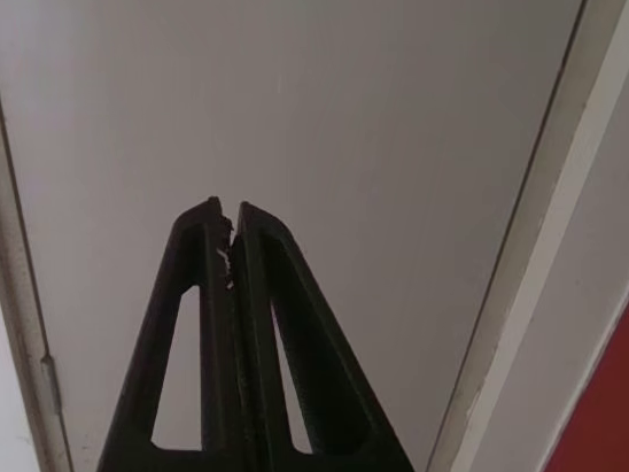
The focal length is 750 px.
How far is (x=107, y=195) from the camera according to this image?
72.2 centimetres

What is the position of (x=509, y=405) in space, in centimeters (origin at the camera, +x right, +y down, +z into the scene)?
(21.8, 19.7, 91.9)

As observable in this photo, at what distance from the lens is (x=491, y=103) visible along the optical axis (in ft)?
2.330

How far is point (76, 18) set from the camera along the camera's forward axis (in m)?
0.611

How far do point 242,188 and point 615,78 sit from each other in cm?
32.7

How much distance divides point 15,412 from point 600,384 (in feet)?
2.180

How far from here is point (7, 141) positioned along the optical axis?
67.2cm

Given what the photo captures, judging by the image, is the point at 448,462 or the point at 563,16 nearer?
the point at 563,16

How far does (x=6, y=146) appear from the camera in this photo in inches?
26.61

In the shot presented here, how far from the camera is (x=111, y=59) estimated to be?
2.090 ft

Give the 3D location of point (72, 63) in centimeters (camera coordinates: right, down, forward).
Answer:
(-21.2, -15.2, 63.5)

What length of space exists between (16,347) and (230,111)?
38.1 centimetres

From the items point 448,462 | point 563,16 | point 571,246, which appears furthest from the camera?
point 448,462

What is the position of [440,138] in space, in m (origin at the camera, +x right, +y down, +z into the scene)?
(0.110, -0.089, 0.726)

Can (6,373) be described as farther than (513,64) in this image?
Yes

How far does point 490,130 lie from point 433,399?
37.6 centimetres

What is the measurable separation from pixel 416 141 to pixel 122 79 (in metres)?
0.275

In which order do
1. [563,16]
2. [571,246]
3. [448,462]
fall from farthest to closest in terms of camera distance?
1. [448,462]
2. [571,246]
3. [563,16]

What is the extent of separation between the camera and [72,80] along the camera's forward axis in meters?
0.644

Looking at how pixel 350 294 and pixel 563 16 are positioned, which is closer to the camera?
pixel 563 16

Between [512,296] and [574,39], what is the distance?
0.284 meters

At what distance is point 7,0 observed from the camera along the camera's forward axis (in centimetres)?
59.3

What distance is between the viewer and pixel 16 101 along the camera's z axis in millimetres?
649
